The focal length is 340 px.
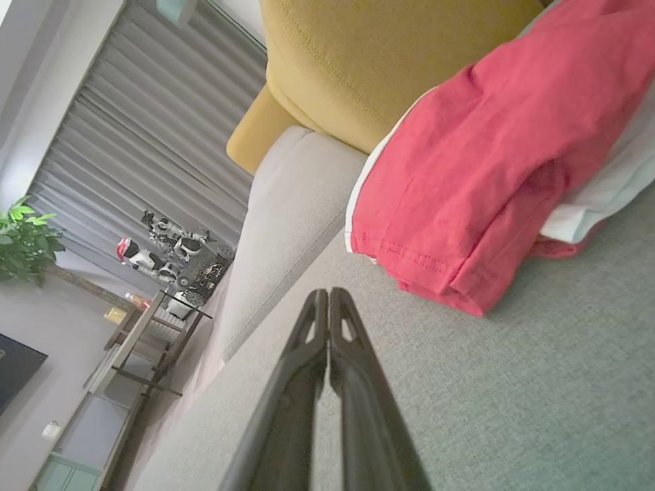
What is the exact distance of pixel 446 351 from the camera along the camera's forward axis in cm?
18.9

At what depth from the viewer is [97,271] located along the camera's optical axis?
12.009 ft

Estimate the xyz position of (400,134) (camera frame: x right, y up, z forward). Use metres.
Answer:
(0.056, 0.084, 0.265)

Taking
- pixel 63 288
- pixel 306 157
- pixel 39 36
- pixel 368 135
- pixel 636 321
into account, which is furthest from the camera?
pixel 63 288

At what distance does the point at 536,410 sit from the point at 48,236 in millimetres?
3769

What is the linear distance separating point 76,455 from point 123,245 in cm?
221.2

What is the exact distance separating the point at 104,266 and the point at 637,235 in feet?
15.083

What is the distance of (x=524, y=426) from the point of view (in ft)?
0.457

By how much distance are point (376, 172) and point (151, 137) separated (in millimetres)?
3863

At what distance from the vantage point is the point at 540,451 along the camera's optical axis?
5.11 inches

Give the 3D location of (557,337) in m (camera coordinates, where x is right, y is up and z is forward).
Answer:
(0.105, -0.042, 0.149)

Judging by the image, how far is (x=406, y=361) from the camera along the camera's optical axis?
20.6 centimetres

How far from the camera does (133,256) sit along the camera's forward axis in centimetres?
360.1

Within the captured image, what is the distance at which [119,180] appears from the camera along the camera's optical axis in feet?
11.742

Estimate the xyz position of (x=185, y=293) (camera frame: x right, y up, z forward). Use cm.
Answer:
(-145.3, -49.3, 339.7)

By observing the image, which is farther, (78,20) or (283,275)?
(78,20)

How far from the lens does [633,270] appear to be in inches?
5.57

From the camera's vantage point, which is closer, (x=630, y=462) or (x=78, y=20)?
(x=630, y=462)

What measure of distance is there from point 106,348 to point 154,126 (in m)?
2.202

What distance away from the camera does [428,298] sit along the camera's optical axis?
0.215 metres

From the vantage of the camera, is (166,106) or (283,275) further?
(166,106)

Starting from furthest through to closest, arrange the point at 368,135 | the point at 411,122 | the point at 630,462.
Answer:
the point at 368,135
the point at 411,122
the point at 630,462

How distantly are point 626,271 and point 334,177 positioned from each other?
0.612 metres
